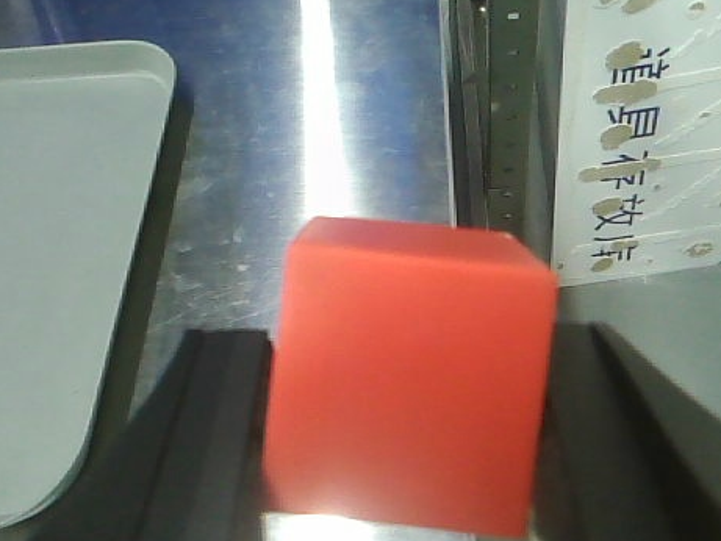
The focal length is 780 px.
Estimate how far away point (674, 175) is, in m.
1.00
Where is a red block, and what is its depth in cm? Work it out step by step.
Location: (410, 368)
Edges: (275, 358), (544, 389)
Size in the image = sqrt((544 - 275)^2 + (389 - 358)^2) = 271 px
Real size: about 3.3 cm
Depth = focal length * real size / size in the image = 780 * 3.3 / 271 = 9.5 cm
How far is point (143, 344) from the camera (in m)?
0.32
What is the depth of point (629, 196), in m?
1.03
